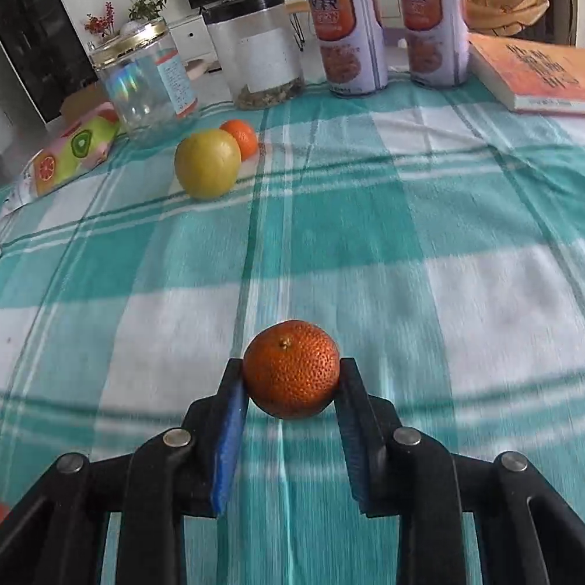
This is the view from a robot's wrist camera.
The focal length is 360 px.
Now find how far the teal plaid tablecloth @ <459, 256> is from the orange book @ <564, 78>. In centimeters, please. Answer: 26.3 cm.
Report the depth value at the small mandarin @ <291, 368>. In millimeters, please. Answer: 100 mm.
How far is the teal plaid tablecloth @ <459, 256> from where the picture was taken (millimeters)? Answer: 175 mm.
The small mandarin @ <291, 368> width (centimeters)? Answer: 3.0 cm.
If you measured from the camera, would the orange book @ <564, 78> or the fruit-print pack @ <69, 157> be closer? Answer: The orange book.
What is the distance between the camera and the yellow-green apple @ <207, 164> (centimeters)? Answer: 22.8 cm.
